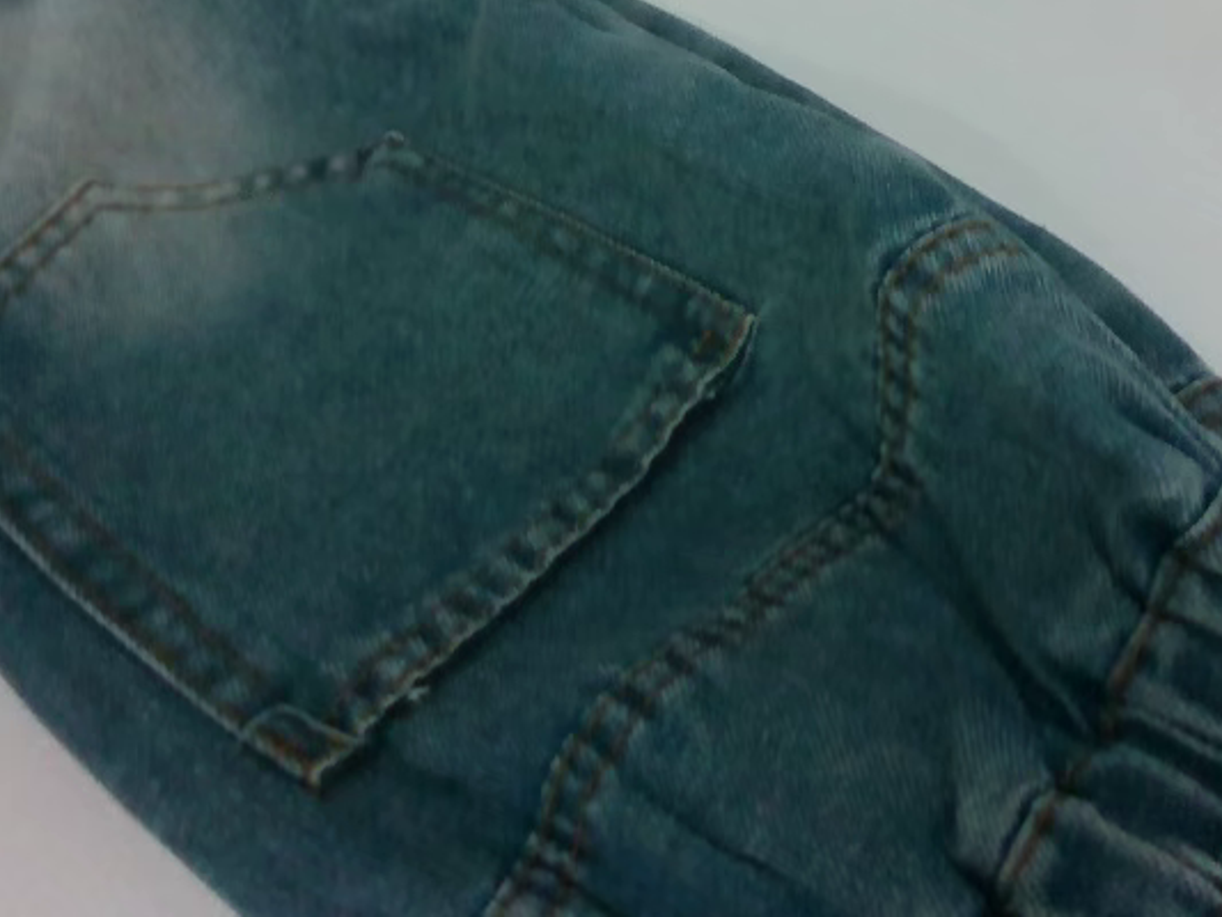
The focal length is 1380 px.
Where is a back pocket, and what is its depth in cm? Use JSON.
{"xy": [315, 406], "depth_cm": 27.6}
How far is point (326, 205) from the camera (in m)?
0.30
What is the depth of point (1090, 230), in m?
0.28
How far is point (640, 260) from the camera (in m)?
0.28
